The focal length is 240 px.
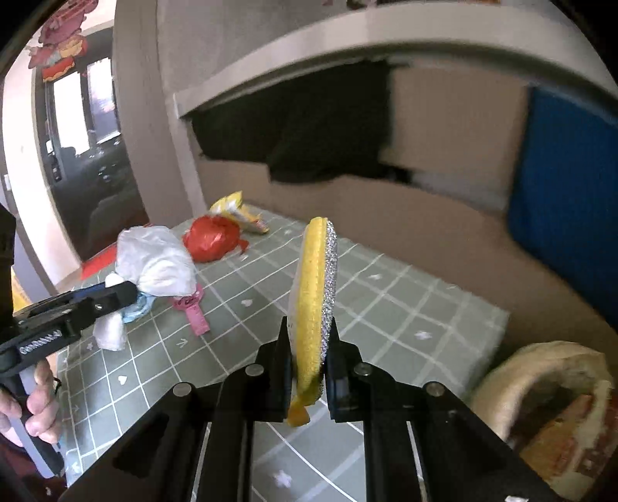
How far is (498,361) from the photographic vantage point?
18.0 centimetres

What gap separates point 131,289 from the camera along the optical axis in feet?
0.458

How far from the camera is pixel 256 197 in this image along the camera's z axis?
558 millimetres

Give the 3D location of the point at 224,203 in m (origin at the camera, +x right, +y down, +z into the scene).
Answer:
(-0.132, -0.091, 0.353)

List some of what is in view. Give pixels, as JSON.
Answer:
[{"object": "cream fabric basket", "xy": [552, 409]}]

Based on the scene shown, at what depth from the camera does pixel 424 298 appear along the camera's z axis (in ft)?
0.877

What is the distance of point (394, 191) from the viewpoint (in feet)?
0.961

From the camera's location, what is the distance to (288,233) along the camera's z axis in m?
0.426

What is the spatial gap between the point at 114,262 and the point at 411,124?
0.595 meters

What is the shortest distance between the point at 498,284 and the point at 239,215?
0.387 metres

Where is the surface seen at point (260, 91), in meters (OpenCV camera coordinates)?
(-0.089, -0.322, 0.361)

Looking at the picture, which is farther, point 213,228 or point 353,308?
point 213,228

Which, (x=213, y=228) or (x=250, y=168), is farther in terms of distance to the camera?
(x=250, y=168)

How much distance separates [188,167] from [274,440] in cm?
90.2

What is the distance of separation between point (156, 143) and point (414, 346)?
940 millimetres

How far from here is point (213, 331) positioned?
0.837 feet

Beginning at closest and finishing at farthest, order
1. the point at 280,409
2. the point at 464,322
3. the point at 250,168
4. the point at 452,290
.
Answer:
the point at 280,409 → the point at 464,322 → the point at 452,290 → the point at 250,168

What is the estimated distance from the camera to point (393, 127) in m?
0.244
